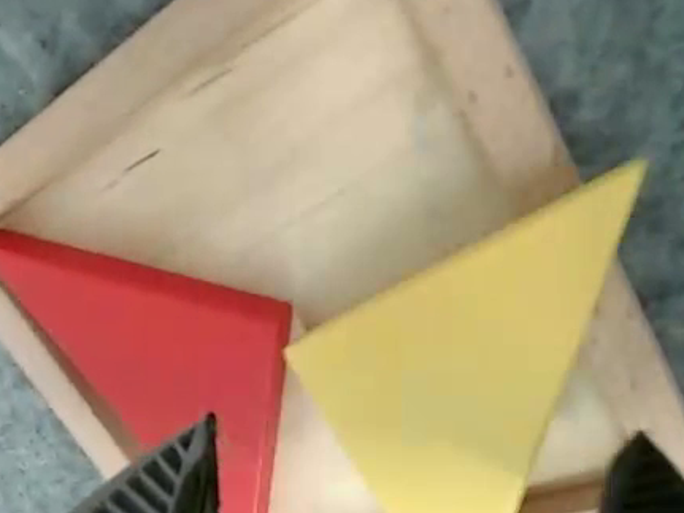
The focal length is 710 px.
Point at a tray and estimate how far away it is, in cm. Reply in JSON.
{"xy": [270, 107], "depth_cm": 12.5}
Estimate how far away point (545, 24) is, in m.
0.108
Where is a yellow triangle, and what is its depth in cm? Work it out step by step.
Position in the image: (467, 362)
Edges: (338, 316), (557, 399)
Span in the image = √((557 − 338)² + (399 − 316)²) = 234 px
True span ≈ 3.8 cm
Distance = focal length × true span ÷ span in the image = 710 × 3.8 ÷ 234 = 11.5 cm
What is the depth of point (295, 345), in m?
0.128
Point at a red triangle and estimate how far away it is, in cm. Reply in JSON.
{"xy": [143, 337], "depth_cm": 14.9}
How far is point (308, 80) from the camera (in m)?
0.121
